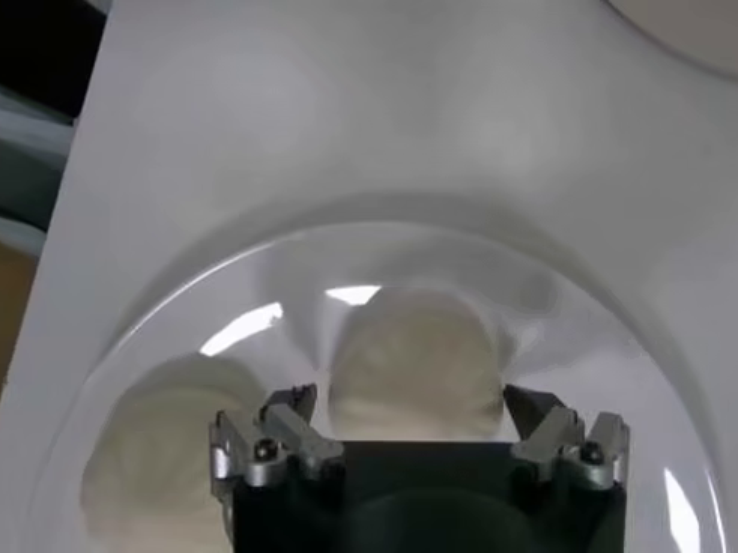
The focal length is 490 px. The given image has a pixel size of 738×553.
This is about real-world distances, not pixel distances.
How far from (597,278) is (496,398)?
8.4 centimetres

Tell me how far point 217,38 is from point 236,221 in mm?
99

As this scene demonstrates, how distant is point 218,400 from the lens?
8.80 inches

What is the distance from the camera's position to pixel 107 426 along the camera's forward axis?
0.224 m

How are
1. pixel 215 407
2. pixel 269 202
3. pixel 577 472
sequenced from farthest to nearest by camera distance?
pixel 269 202 > pixel 215 407 > pixel 577 472

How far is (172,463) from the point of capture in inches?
7.78

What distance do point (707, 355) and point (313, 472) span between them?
0.704 feet

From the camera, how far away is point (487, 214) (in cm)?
25.3

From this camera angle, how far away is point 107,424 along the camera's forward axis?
22.6 cm

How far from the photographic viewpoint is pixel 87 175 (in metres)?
0.264

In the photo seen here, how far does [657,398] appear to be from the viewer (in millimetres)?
219

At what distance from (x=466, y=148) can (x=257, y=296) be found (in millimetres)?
131

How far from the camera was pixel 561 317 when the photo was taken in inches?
8.87

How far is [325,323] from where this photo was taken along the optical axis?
24.2 centimetres

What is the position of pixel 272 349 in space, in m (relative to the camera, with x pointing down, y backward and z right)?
(0.036, -0.243, -0.047)

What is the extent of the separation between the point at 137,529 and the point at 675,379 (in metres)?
0.256

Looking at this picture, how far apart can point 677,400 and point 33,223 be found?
92.3 cm

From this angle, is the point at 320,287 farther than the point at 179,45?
No

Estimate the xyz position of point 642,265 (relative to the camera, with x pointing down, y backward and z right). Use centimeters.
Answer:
(-0.6, -24.8, 14.2)

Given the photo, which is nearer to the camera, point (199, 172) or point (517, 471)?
point (517, 471)

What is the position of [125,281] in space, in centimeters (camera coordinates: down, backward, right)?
(0.3, -26.0, -12.6)

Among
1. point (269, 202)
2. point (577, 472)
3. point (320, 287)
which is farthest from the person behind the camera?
point (269, 202)

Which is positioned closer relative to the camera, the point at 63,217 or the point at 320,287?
the point at 320,287
